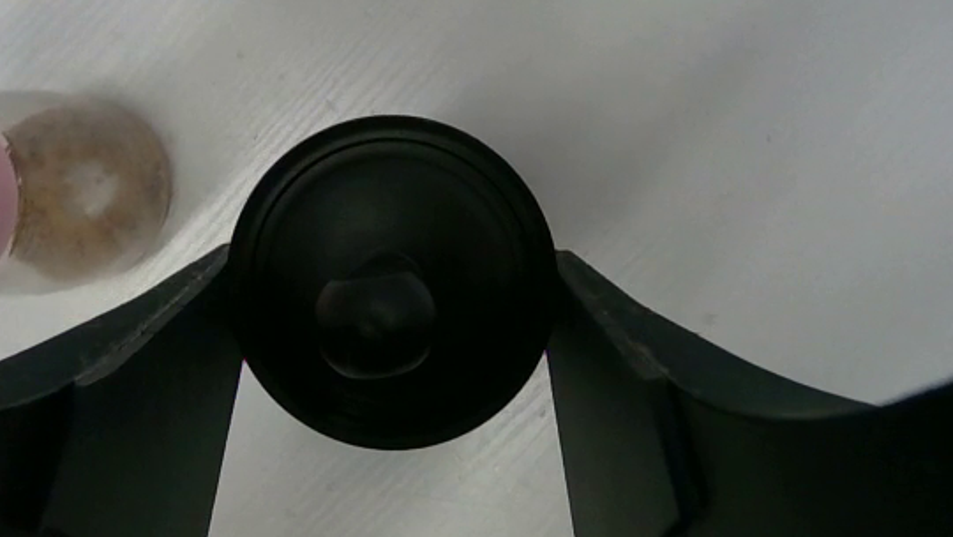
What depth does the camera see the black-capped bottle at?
10.4 centimetres
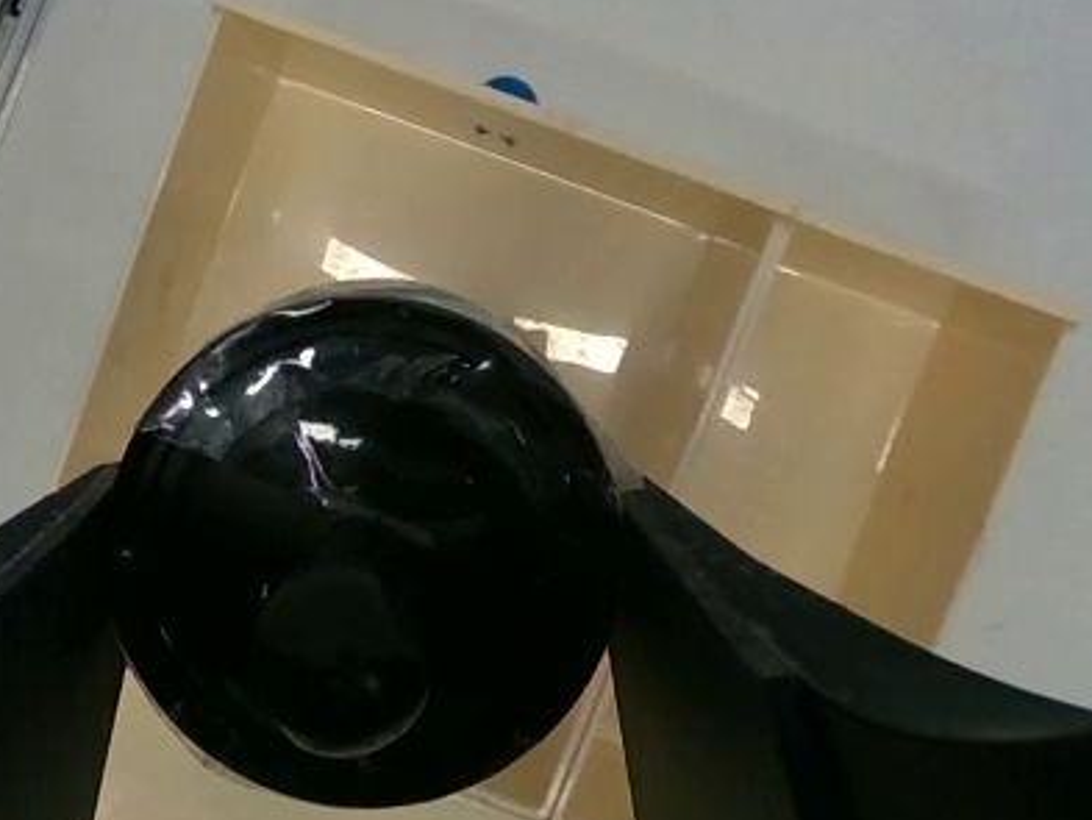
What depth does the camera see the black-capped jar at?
11.4 centimetres
